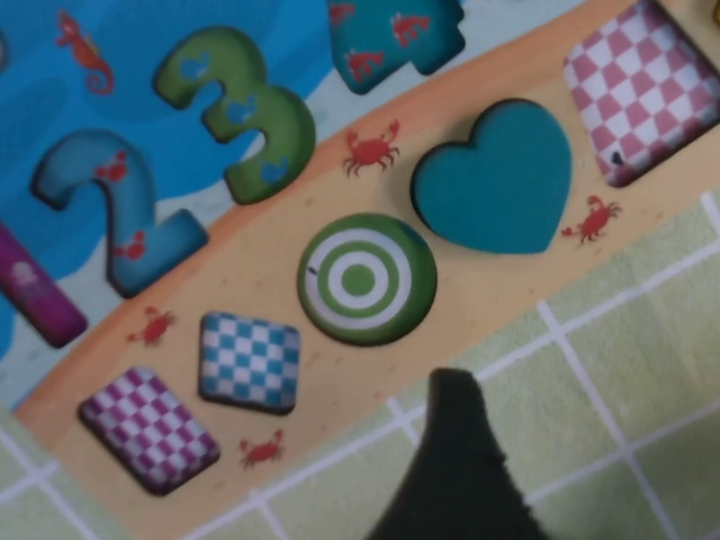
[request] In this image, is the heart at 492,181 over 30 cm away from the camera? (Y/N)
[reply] N
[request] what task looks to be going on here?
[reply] Looks like work on a shape and number puzzle board, though no piece is clearly being moved.
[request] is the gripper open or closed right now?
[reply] Can't tell for sure, only one dark finger-like shape shows at the bottom edge.
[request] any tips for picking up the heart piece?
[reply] Grip it gently by its side edges and lift straight up, since the top face looks flat and smooth.
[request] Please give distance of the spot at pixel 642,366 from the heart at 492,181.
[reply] 7 cm
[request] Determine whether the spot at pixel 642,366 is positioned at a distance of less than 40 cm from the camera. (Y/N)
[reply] Y
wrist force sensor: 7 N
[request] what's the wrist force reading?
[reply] 7 N
